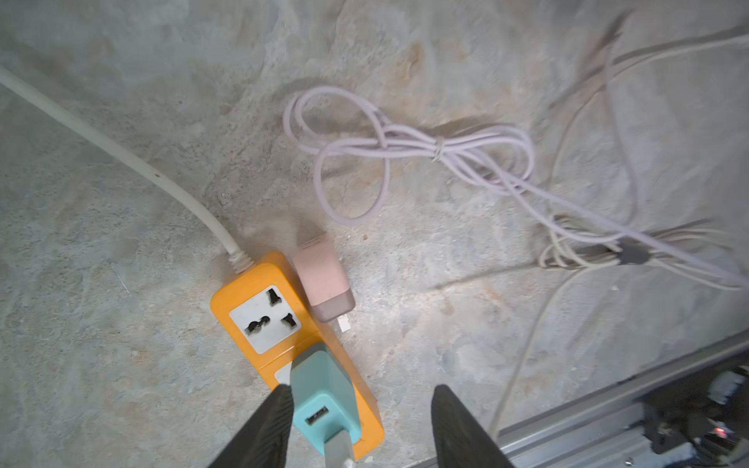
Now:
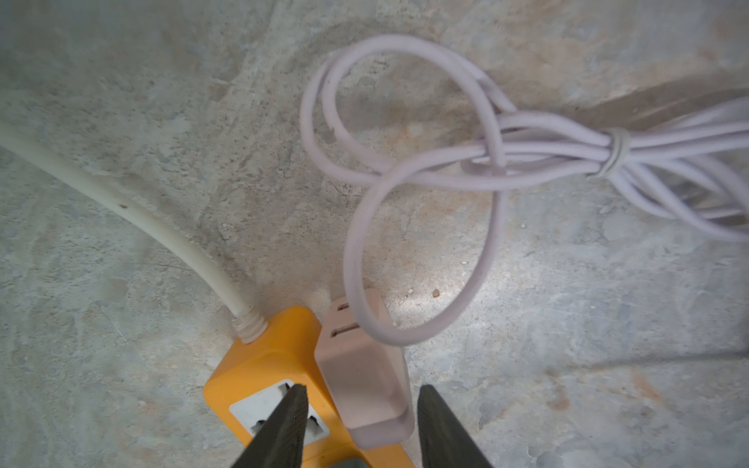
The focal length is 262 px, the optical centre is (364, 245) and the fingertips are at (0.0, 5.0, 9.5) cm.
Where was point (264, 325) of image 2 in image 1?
[251, 261]
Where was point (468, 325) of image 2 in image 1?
[386, 258]
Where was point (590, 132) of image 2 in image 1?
[426, 136]
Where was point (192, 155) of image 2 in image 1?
[204, 147]
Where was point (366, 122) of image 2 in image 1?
[317, 130]
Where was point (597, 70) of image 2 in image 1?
[431, 110]
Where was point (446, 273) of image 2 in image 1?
[370, 223]
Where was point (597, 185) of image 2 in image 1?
[442, 168]
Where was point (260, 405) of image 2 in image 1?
[253, 308]
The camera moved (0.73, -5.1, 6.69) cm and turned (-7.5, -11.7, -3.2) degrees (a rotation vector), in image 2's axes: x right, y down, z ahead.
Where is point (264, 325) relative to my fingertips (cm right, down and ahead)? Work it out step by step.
Same point in image 1: (251, 261)
Lens distortion: small
With the camera's turn undone = (251, 261) rotated by (7.5, 11.7, 3.2) degrees = (310, 222)
Parallax in y = 222 − 325 = -103 px
Pixels from centre = 222 − 245 = -23 px
Depth = (focal length × move down − pixels from centre × move ahead) / parallax = (262 × (-5.1) − (-23) × 6.69) / (-103) = (-1336.2 − (-153.87)) / (-103) = -1182.33 / (-103) = 11.5 cm
Right of the camera ≈ -4.4 cm
Down from the camera ≈ 3.3 cm
From the fingertips = (right, down, depth) − fingertips = (-4.4, 3.3, 11.5) − (0.0, 5.0, 9.5) = (-4.4, -1.7, 2.0) cm
Between the fingers? no
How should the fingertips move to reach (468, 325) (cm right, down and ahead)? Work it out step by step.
Same point in image 1: (386, 258)
Lens distortion: small
With the camera's turn undone = (386, 258) rotated by (7.5, 11.7, 3.2) degrees = (442, 226)
Parallax in y = 226 − 325 = -99 px
Pixels from centre = 226 − 245 = -19 px
Depth = (focal length × move down − pixels from centre × move ahead) / parallax = (262 × (-5.1) − (-19) × 6.69) / (-99) = (-1336.2 − (-127.11)) / (-99) = -1209.09 / (-99) = 12.2 cm
Right of the camera ≈ 4.9 cm
Down from the camera ≈ 3.5 cm
From the fingertips = (right, down, depth) − fingertips = (4.9, 3.5, 12.2) − (0.0, 5.0, 9.5) = (4.9, -1.5, 2.7) cm
Between the fingers? no
